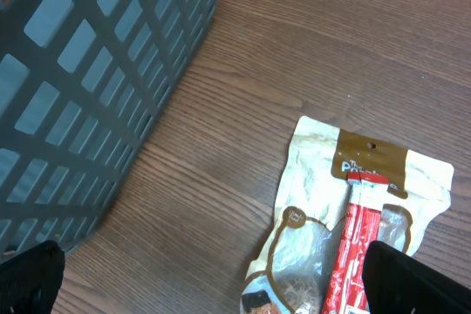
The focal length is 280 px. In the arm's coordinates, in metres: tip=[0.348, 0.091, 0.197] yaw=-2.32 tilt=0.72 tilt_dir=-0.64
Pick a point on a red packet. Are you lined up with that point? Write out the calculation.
Red packet: pixel (345, 297)
Going straight down, the gripper lands at: (225, 240)
Error right in the picture ≈ 0.100 m
Error up in the picture ≈ -0.045 m
Picture right, in the arm's axes = (cos(yaw), sin(yaw)) = (cos(-2.32), sin(-2.32)) = (-0.681, -0.732)
Picture up, in the arm's axes = (-sin(yaw), cos(yaw)) = (0.732, -0.681)
Move = error right · picture right + error up · picture up = 0.100 · (-0.681, -0.732) + (-0.045) · (0.732, -0.681) = (-0.101, -0.043) m
New position = tip + move = (0.348, 0.091) + (-0.101, -0.043) = (0.247, 0.048) m
Length of the move = √((-0.101)² + (-0.043)²) = 0.110 m
Lined up (within 0.02 m)? 0.110 ≥ 0.02, so no
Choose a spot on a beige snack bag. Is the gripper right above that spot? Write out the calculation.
Beige snack bag: pixel (331, 152)
Going straight down, the gripper lands at: (225, 240)
Error right in the picture ≈ 0.109 m
Error up in the picture ≈ 0.089 m
Picture right, in the arm's axes = (cos(yaw), sin(yaw)) = (cos(-2.32), sin(-2.32)) = (-0.681, -0.732)
Picture up, in the arm's axes = (-sin(yaw), cos(yaw)) = (0.732, -0.681)
Move = error right · picture right + error up · picture up = 0.109 · (-0.681, -0.732) + 0.089 · (0.732, -0.681) = (-0.009, -0.140) m
New position = tip + move = (0.348, 0.091) + (-0.009, -0.140) = (0.339, -0.049) m
Length of the move = √((-0.009)² + (-0.140)²) = 0.140 m
Lined up (within 0.02 m)? 0.140 ≥ 0.02, so no
